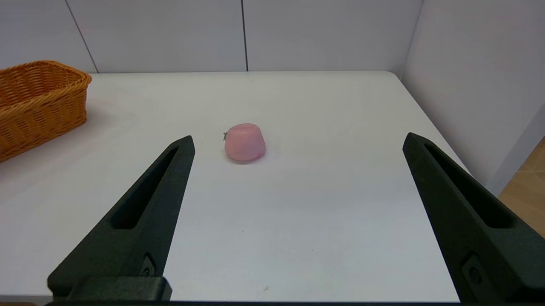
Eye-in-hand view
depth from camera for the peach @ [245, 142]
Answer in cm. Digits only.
42.7
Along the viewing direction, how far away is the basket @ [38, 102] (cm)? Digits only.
46.1
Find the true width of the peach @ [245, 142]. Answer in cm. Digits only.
6.5
